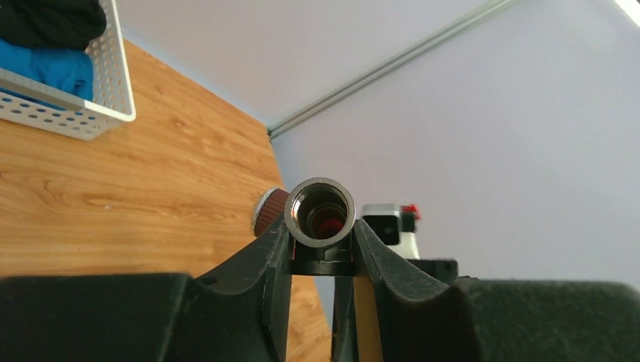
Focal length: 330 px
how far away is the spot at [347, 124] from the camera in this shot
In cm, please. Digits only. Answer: 98.3
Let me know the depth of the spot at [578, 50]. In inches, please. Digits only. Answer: 30.3
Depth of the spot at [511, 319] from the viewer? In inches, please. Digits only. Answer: 1.3
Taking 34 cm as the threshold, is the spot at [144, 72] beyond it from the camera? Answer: yes
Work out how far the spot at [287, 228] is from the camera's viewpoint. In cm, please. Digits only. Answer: 12.4
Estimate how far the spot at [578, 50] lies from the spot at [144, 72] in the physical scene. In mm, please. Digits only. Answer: 965
